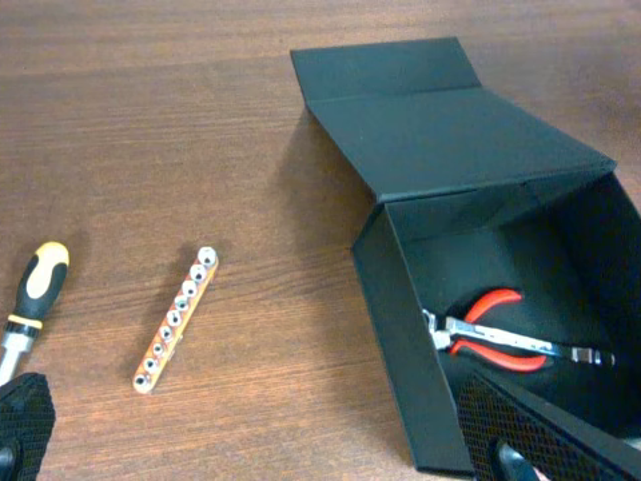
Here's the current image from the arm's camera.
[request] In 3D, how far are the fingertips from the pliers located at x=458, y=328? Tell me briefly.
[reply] About 296 millimetres.
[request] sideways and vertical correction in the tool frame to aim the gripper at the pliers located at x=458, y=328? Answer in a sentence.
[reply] Move the gripper 159 millimetres right and 140 millimetres down.
